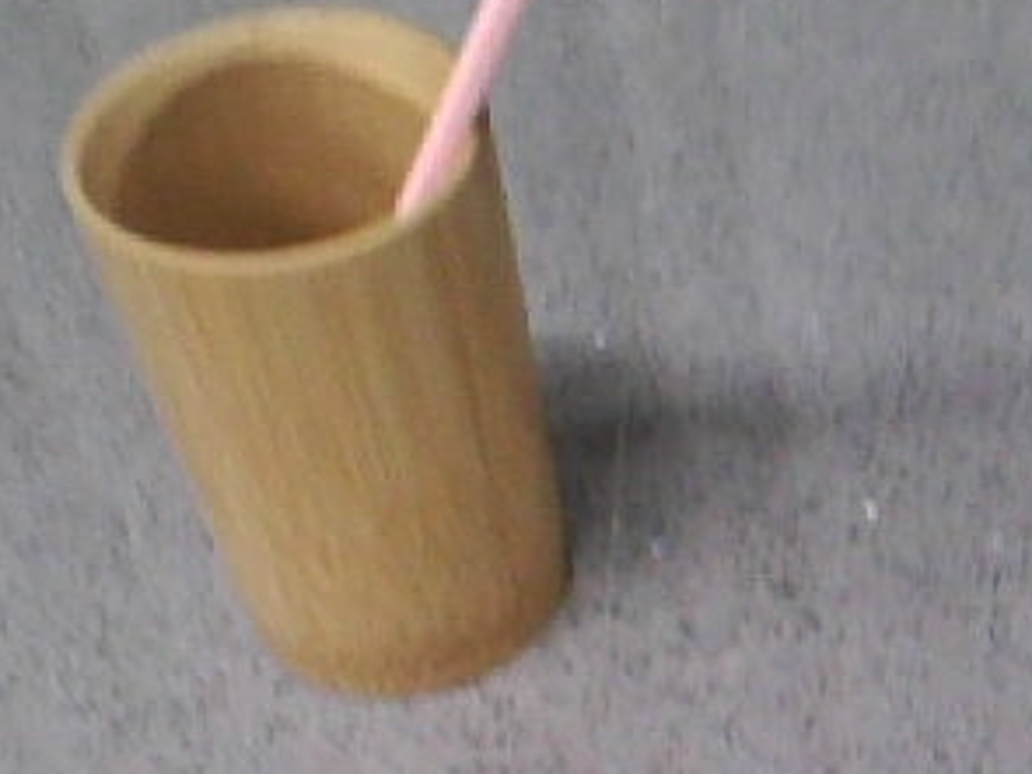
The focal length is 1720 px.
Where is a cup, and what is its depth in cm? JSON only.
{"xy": [330, 344], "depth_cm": 31.1}
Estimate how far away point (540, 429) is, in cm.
37.2
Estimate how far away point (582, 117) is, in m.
0.539
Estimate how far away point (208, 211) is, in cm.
35.4
